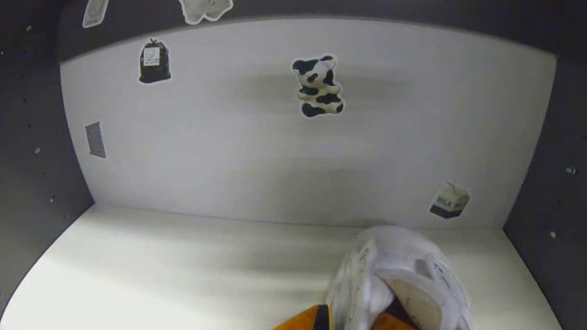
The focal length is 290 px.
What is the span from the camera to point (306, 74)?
0.658ft

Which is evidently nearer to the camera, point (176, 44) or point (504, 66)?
point (504, 66)

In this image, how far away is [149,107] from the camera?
0.232m

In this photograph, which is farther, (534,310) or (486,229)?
(486,229)

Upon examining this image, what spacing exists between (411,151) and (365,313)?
0.509 feet

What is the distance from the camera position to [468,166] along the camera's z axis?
21.2 centimetres

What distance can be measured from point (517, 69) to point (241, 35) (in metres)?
0.222

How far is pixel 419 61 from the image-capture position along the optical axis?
0.590 ft

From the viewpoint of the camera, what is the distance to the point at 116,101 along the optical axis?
233 mm

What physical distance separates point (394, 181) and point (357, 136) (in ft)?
0.190

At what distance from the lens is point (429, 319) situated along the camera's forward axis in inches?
4.04

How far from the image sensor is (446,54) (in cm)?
17.2

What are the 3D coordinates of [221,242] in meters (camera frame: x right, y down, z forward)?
(-0.070, 0.080, 0.251)

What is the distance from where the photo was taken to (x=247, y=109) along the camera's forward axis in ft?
0.726

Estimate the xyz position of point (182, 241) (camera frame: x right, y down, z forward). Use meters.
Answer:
(-0.112, 0.082, 0.252)

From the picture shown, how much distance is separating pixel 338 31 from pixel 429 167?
0.483 feet

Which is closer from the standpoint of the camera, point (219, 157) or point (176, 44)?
point (176, 44)

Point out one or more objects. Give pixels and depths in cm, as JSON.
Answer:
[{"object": "white shoe", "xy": [407, 285], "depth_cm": 12.1}]
